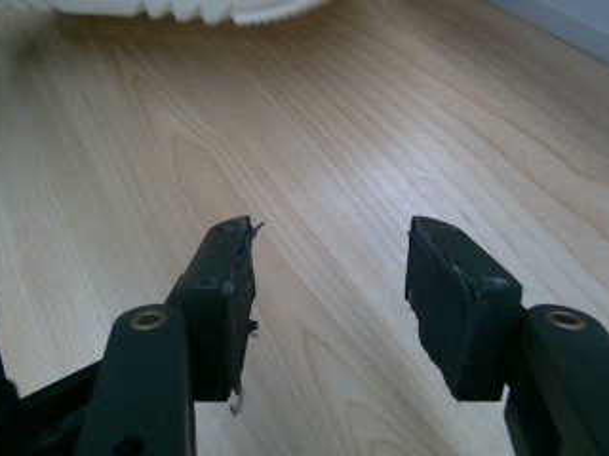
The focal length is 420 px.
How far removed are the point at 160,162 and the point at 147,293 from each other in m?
0.071

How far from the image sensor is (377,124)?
0.646 feet

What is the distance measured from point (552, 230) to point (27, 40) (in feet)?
1.143

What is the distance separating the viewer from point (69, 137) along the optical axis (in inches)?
9.50

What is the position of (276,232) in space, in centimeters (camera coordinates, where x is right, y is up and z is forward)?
(-1.3, -0.2, 18.7)

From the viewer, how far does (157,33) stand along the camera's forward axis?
0.853 ft

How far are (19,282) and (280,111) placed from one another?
16.0 cm

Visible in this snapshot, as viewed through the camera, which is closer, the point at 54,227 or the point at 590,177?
the point at 590,177

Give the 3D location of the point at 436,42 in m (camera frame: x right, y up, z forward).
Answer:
(0.066, 0.093, 0.208)

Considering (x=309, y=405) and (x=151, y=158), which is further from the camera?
(x=151, y=158)

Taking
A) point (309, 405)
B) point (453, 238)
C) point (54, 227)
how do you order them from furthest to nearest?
point (54, 227)
point (309, 405)
point (453, 238)

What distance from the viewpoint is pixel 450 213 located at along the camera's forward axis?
17.2 cm

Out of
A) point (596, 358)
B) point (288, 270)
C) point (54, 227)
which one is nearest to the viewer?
point (596, 358)

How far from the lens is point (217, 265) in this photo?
2.99 inches

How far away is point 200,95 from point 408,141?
4.65 inches

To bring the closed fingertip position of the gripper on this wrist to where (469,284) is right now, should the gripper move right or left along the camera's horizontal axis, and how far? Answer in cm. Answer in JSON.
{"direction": "right", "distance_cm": 2.2}

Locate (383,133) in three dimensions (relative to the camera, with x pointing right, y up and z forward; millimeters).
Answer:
(37, 44, 194)

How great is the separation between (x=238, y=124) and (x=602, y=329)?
0.606 feet

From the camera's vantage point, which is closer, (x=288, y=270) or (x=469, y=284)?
(x=469, y=284)

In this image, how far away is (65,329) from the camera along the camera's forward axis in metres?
0.192

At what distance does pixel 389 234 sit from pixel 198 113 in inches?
4.93

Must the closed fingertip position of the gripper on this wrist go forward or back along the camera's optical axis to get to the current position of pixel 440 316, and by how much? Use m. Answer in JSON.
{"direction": "back", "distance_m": 0.029}

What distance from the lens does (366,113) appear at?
201 millimetres

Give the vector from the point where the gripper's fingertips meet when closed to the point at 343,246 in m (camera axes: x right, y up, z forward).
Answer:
(0.010, -0.001, 0.065)

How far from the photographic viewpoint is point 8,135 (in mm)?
255

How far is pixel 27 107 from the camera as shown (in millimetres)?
261

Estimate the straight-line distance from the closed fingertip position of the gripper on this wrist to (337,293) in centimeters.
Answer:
6.1
